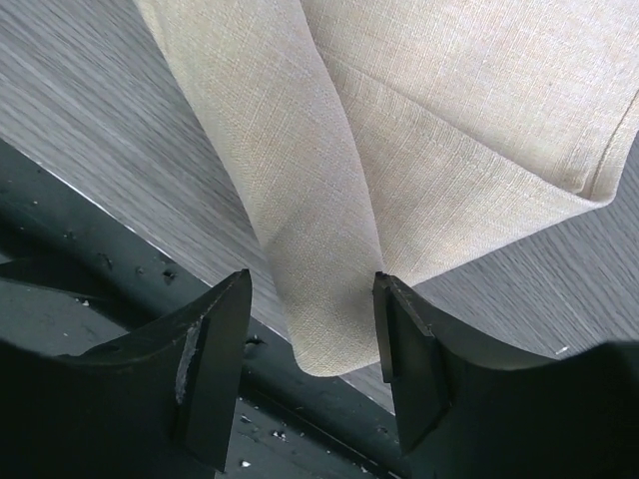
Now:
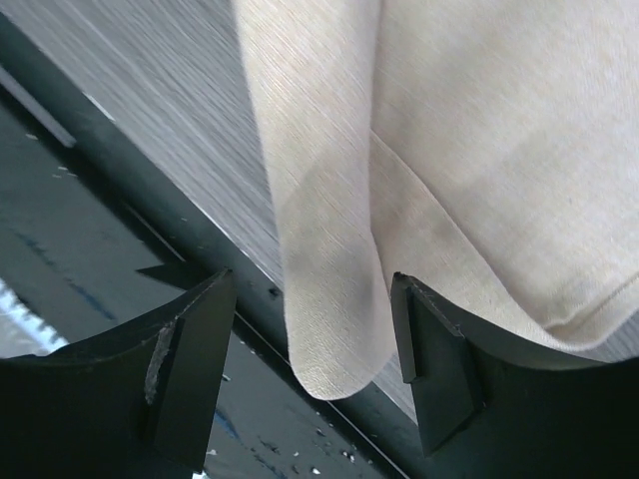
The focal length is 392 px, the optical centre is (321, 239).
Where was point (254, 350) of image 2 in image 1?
hidden
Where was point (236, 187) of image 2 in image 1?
[110, 147]
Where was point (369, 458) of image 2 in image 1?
[301, 431]
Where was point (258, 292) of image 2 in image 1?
[148, 279]
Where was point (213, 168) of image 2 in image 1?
[74, 125]
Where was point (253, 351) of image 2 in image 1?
hidden
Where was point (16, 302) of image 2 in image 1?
out of view
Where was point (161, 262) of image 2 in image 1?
[9, 259]
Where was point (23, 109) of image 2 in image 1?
out of view
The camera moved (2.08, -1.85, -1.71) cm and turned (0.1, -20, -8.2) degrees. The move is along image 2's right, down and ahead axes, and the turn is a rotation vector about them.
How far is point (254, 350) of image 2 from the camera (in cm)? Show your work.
Same point in image 1: hidden, so can't triangulate
Depth ≈ 22.8 cm
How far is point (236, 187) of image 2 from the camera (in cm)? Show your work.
Same point in image 1: (110, 147)
Lens distortion: small
With the camera's turn undone = (110, 147) rotated by (-0.1, 20, 8.2) degrees = (277, 140)
Parallax in y = 140 - 187 = -47 px
Pixels from centre = 140 - 239 = -99 px
Depth = (focal length * move down - pixels from centre * move ahead) / parallax = (392 * (-1.85) - (-99) * (-1.71)) / (-47) = (-725.2 - 169.29) / (-47) = -894.49 / (-47) = 19.0 cm
